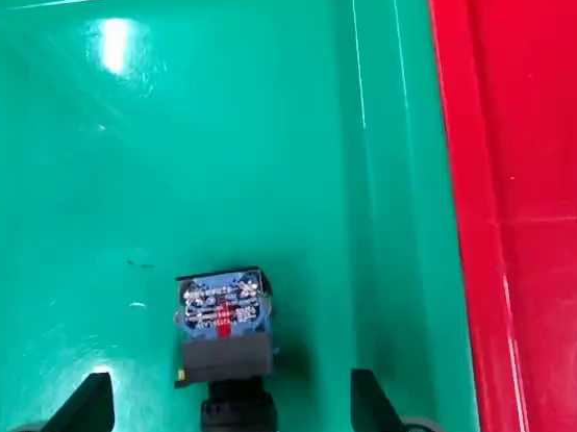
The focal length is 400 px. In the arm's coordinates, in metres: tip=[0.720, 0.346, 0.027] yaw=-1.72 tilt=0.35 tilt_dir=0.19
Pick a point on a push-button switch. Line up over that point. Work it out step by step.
Push-button switch: pixel (228, 346)
Going straight down, the gripper lands at: (235, 374)
Error right in the picture ≈ -0.001 m
Error up in the picture ≈ 0.011 m
Picture right, in the arm's axes = (cos(yaw), sin(yaw)) = (cos(-1.72), sin(-1.72)) = (-0.149, -0.989)
Picture up, in the arm's axes = (-sin(yaw), cos(yaw)) = (0.989, -0.149)
Move = error right × picture right + error up × picture up = -0.001 × (-0.149, -0.989) + 0.011 × (0.989, -0.149) = (0.011, -0.001) m
New position = tip + move = (0.720, 0.346) + (0.011, -0.001) = (0.731, 0.345) m
Length of the move = √(0.011² + (-0.001)²) = 0.011 m
Already lined up (within 0.02 m)? 0.011 < 0.02, so yes
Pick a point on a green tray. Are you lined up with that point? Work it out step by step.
Green tray: pixel (130, 222)
Going straight down, the gripper lands at: (235, 374)
Error right in the picture ≈ -0.054 m
Error up in the picture ≈ 0.066 m
Picture right, in the arm's axes = (cos(yaw), sin(yaw)) = (cos(-1.72), sin(-1.72)) = (-0.149, -0.989)
Picture up, in the arm's axes = (-sin(yaw), cos(yaw)) = (0.989, -0.149)
Move = error right × picture right + error up × picture up = -0.054 × (-0.149, -0.989) + 0.066 × (0.989, -0.149) = (0.073, 0.044) m
New position = tip + move = (0.720, 0.346) + (0.073, 0.044) = (0.793, 0.390) m
Length of the move = √(0.073² + 0.044²) = 0.085 m
Lined up (within 0.02 m)? 0.085 ≥ 0.02, so no
